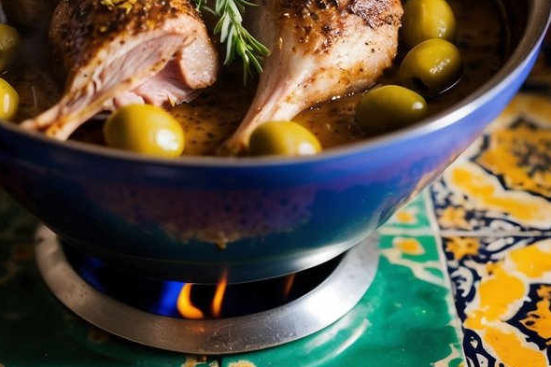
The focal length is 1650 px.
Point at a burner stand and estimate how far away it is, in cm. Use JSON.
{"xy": [212, 327], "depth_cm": 62.8}
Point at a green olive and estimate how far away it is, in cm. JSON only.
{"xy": [145, 131], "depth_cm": 57.5}
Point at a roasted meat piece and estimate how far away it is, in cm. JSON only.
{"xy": [320, 6], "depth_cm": 61.4}
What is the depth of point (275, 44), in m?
0.61
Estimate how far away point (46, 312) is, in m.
0.65
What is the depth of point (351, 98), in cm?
62.4
